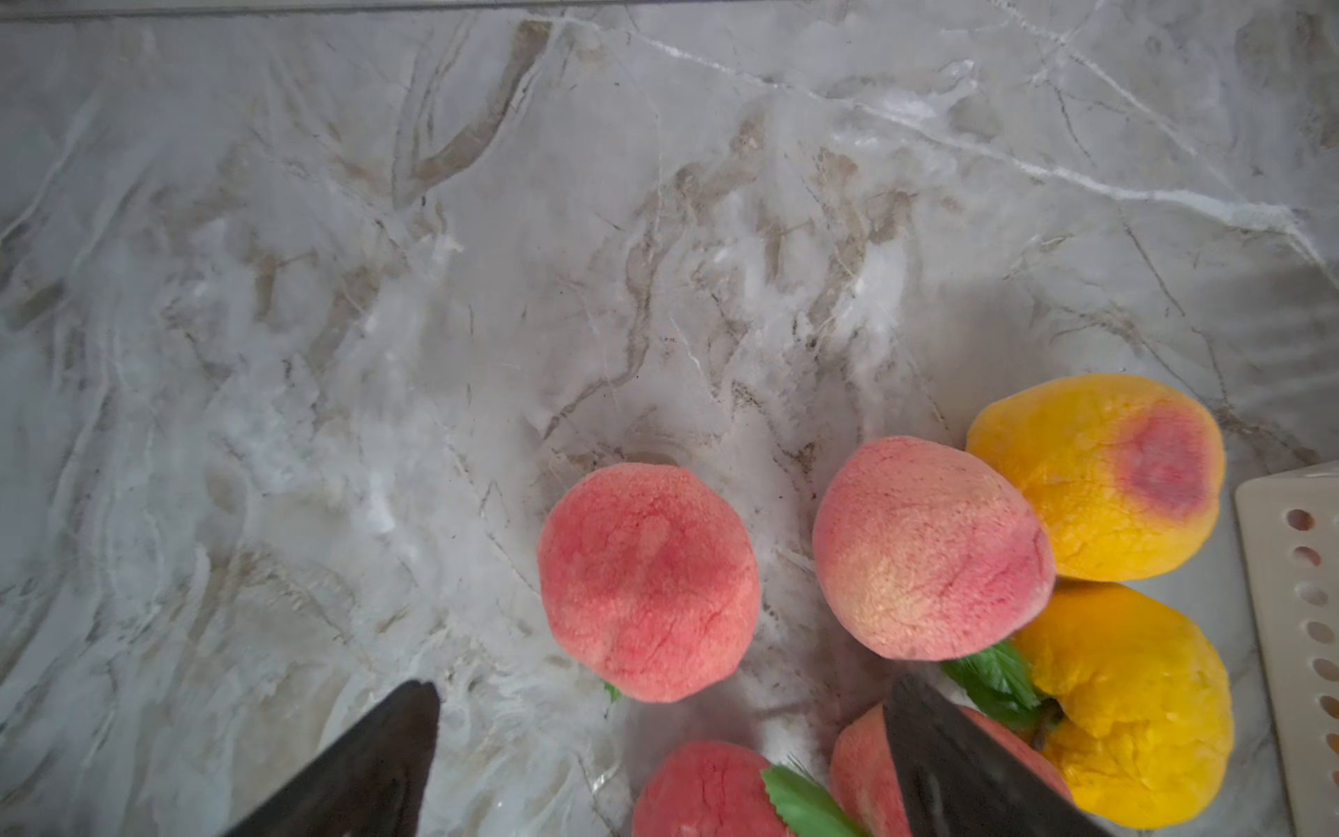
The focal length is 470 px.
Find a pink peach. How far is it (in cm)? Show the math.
Pixel: (649, 584)
Opposite edges: (546, 612), (752, 551)
Apparent size = sqrt((752 - 546)**2 + (612 - 551)**2) = 215 px
Real size ~ 6.2 cm
Distance from the camera = focal length * real size / apparent size = 470 * 6.2 / 215 = 13.6 cm
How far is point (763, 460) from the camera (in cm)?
19.8
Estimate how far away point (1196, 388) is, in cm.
21.9
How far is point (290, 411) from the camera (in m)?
0.180
